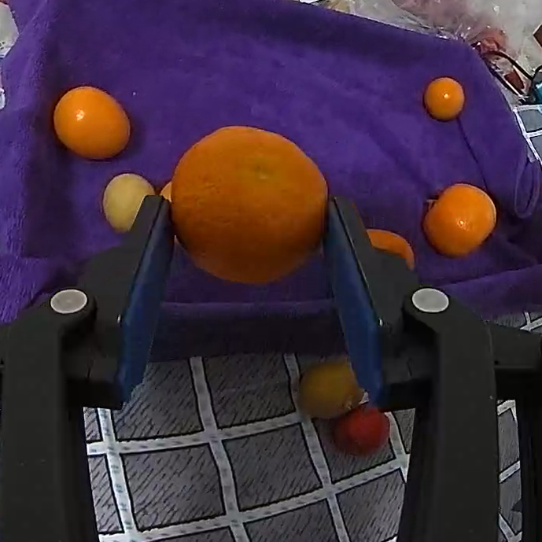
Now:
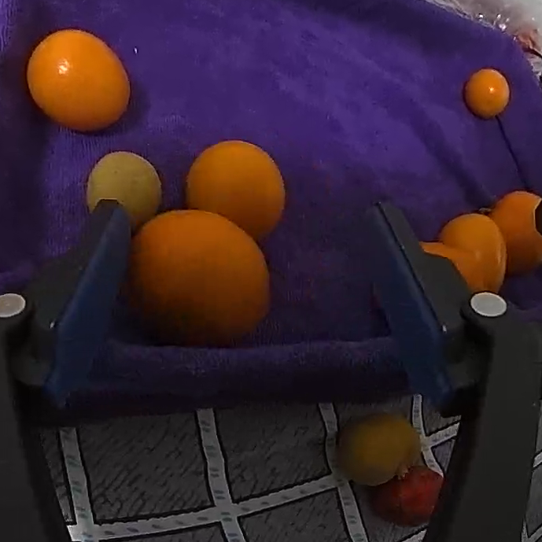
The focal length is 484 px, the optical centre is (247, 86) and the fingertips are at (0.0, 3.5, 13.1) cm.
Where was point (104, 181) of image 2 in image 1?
[115, 195]
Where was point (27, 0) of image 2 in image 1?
[48, 65]
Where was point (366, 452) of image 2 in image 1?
[320, 387]
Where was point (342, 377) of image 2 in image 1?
[291, 328]
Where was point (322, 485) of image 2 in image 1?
[289, 420]
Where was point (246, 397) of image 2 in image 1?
[228, 350]
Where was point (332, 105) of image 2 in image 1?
[297, 122]
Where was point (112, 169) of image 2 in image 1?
[120, 186]
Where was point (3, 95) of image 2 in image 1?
[39, 140]
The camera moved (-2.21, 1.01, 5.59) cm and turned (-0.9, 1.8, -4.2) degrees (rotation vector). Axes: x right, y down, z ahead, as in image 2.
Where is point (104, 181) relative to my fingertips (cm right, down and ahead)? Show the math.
In image 1: (115, 195)
Lens distortion: too large to triangulate
Depth by eye ≈ 13.5 cm
Right of the camera ≈ -4.2 cm
Down from the camera ≈ 2.8 cm
From the fingertips = (right, down, depth) − fingertips = (-4.2, 2.8, 13.5) − (0.0, 3.5, 13.1) = (-4.2, -0.7, 0.4) cm
Would the fingertips close on that exact spot? maybe
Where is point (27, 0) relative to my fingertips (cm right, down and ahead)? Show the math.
In image 1: (48, 65)
Lens distortion: too large to triangulate
Depth by eye ≈ 15.2 cm
Right of the camera ≈ -7.6 cm
Down from the camera ≈ -3.0 cm
From the fingertips = (right, down, depth) − fingertips = (-7.6, -3.0, 15.2) − (0.0, 3.5, 13.1) = (-7.6, -6.5, 2.1) cm
Would the fingertips close on that exact spot? no
